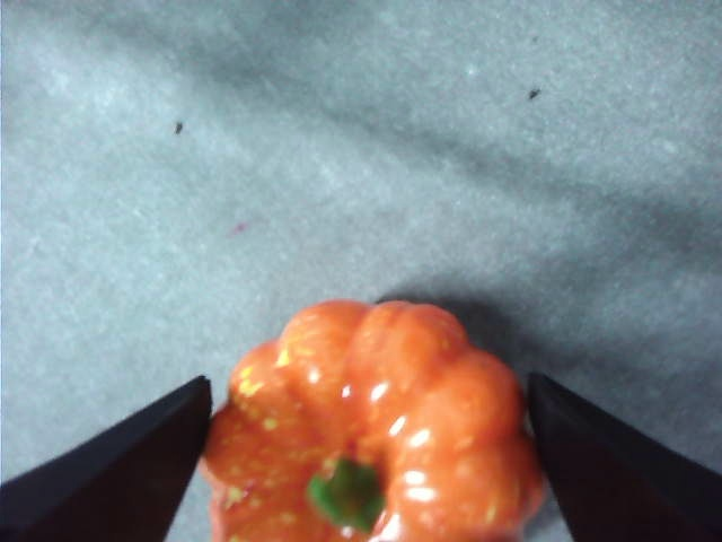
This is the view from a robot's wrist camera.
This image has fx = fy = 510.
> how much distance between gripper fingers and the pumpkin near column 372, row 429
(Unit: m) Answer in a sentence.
The gap from the gripper tips to the pumpkin near column 372, row 429 is around 0.028 m.
